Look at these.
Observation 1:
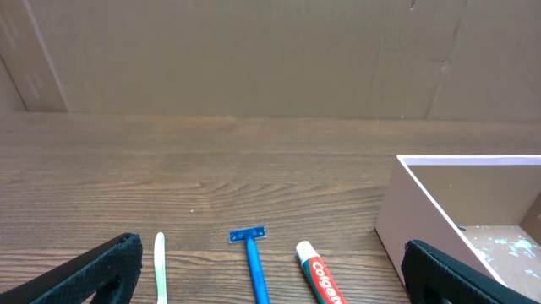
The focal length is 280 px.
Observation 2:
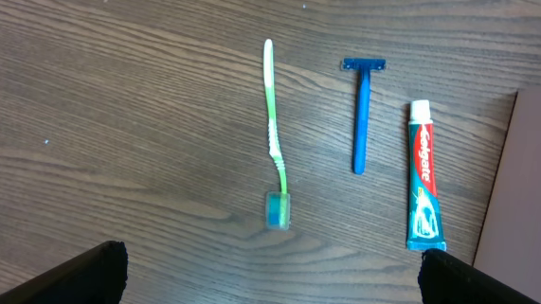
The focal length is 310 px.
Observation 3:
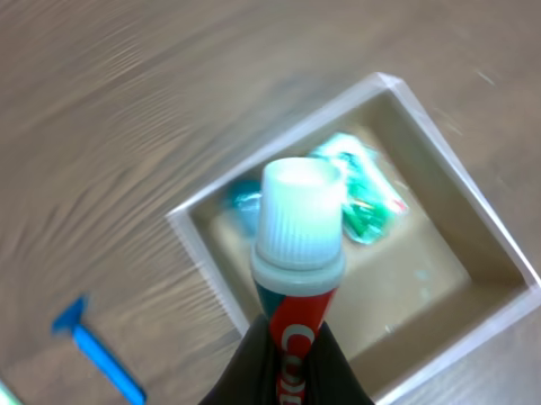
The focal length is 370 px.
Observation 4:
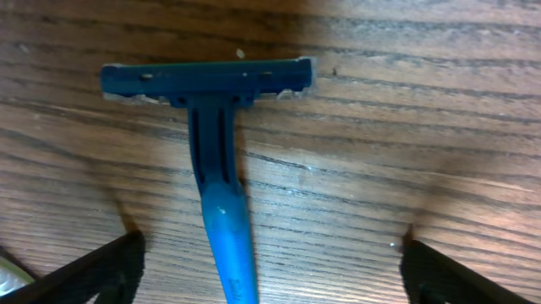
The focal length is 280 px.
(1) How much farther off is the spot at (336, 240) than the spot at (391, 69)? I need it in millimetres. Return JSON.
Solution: {"estimate_mm": 34}
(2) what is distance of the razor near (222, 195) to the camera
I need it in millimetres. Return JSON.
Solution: {"estimate_mm": 62}
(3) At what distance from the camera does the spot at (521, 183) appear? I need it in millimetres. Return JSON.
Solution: {"estimate_mm": 80}
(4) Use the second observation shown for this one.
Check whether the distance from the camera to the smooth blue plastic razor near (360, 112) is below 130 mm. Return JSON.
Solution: {"estimate": false}
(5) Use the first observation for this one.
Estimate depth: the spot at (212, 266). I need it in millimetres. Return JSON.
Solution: {"estimate_mm": 282}
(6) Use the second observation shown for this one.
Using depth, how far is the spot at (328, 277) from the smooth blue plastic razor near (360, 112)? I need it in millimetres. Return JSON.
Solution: {"estimate_mm": 169}
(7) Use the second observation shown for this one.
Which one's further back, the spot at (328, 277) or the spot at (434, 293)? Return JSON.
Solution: {"estimate": "spot at (328, 277)"}
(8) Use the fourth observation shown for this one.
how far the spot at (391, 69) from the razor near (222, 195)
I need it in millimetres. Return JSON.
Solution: {"estimate_mm": 47}
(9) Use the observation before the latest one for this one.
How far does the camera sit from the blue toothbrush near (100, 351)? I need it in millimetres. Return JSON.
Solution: {"estimate_mm": 341}
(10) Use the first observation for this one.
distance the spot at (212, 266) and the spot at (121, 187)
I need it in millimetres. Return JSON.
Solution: {"estimate_mm": 198}
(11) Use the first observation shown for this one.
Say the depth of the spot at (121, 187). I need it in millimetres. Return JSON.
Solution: {"estimate_mm": 389}
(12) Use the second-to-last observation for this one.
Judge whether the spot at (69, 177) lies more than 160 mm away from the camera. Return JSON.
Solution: {"estimate": true}
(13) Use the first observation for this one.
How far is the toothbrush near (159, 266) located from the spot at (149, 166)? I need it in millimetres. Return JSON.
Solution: {"estimate_mm": 204}
